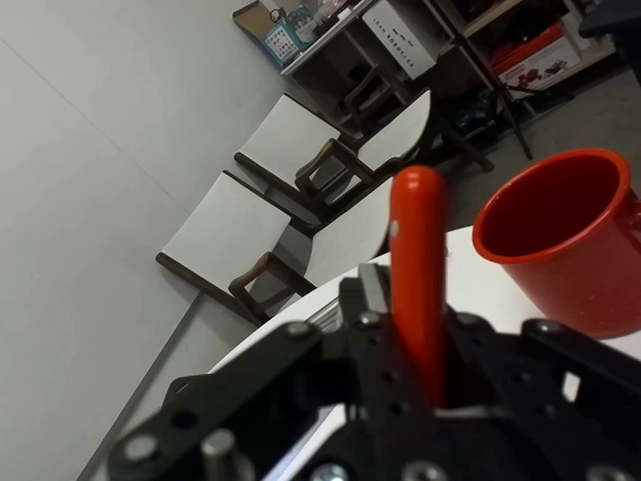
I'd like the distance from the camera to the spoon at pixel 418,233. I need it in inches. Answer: 4.6 in
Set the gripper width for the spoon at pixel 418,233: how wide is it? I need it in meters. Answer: 0.013 m
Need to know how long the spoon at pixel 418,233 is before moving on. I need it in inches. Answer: 1.9 in
